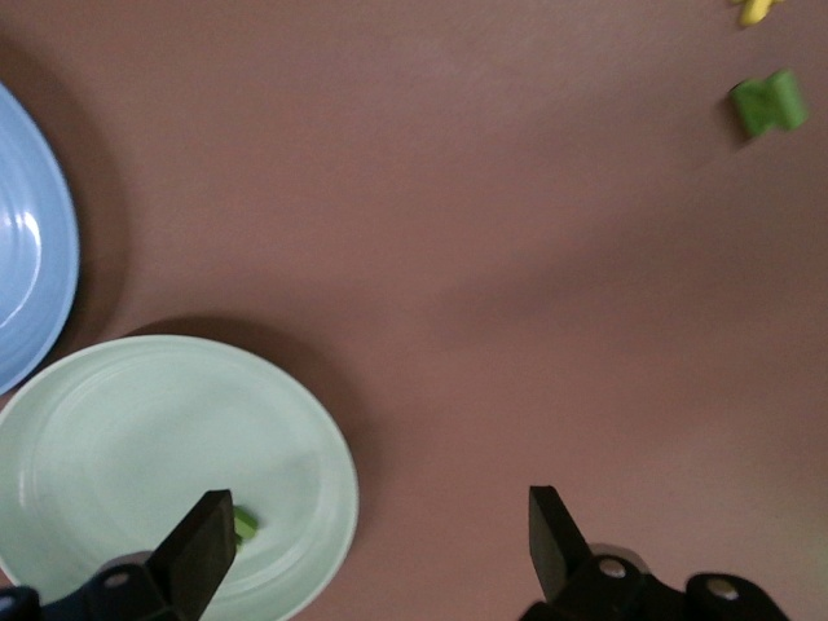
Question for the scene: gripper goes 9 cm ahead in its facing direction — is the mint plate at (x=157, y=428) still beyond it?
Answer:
yes
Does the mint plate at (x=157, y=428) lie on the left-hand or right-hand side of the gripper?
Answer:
left
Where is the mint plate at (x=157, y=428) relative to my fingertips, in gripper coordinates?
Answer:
left: 13.7 cm, down: 2.1 cm, forward: 12.0 cm
